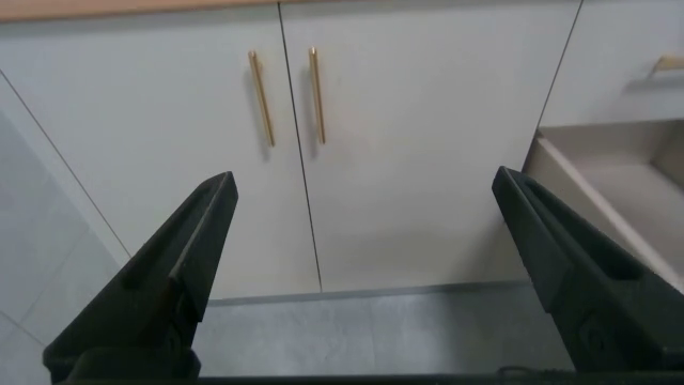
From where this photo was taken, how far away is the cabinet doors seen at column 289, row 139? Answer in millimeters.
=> Looks like 555 mm.
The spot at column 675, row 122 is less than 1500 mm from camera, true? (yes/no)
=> yes
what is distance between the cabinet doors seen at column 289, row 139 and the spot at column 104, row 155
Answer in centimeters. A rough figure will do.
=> Around 30 cm.
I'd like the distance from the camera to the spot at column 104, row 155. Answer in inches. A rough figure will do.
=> Maybe 22 in.
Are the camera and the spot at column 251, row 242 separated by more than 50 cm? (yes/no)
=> yes
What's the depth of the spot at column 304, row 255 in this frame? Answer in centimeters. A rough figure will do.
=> Its depth is about 74 cm.
